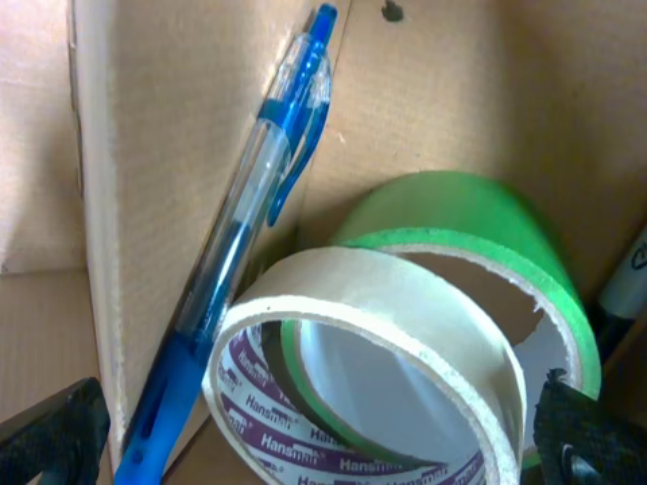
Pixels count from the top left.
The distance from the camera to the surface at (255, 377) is 0.143 m.
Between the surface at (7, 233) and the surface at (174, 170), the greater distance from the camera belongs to the surface at (7, 233).
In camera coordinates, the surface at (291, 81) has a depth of 0.106 m.
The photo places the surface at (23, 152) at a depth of 0.181 m.
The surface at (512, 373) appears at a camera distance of 0.103 m.
